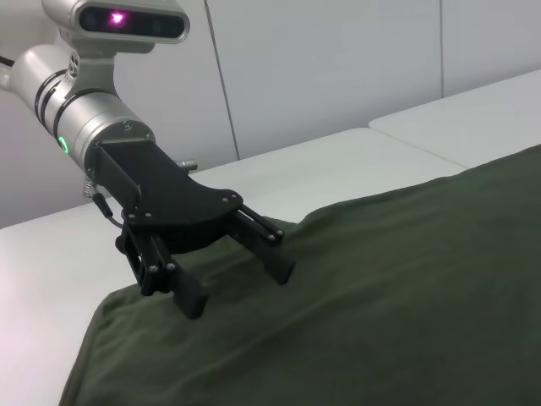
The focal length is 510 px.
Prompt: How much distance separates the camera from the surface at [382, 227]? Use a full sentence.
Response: Looking through the camera, the surface at [382, 227] is about 53.3 centimetres away.

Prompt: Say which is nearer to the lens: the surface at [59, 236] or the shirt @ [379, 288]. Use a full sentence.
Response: Of the surface at [59, 236] and the shirt @ [379, 288], nearest the camera position is the shirt @ [379, 288].

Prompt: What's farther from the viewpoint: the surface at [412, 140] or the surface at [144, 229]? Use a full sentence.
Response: From the camera's viewpoint, the farther of the surface at [412, 140] and the surface at [144, 229] is the surface at [412, 140].

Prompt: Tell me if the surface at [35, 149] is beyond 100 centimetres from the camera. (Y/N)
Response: N

